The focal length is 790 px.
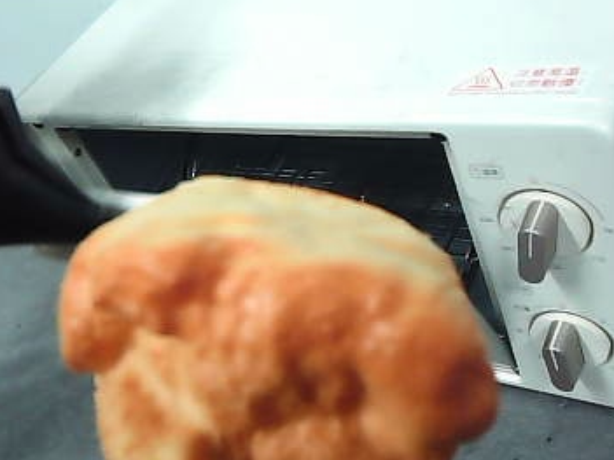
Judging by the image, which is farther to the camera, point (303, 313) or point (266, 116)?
point (266, 116)

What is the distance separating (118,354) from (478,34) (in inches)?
11.72

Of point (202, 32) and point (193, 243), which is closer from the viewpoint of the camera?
point (193, 243)

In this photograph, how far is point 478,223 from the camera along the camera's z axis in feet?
1.123

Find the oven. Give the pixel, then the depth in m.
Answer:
(525,39), 0.331 m

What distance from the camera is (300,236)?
8.8cm

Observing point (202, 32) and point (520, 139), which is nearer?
point (520, 139)

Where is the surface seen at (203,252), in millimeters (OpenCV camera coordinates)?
(-11, 2, 81)

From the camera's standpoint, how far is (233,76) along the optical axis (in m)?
0.403

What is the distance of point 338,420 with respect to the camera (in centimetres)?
8.0

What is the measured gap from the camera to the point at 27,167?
1.229ft

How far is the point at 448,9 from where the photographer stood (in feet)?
1.219

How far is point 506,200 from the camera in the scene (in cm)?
32.4

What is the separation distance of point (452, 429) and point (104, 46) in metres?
0.456

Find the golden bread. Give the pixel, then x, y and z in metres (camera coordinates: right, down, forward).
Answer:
(272, 389), at (-0.003, 0.016, 0.077)

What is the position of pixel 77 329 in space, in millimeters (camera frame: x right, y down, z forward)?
(-24, 10, 81)

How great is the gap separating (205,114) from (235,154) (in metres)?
0.179

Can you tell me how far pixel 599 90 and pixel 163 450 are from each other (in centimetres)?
25.4

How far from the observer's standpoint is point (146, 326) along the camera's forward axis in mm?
79
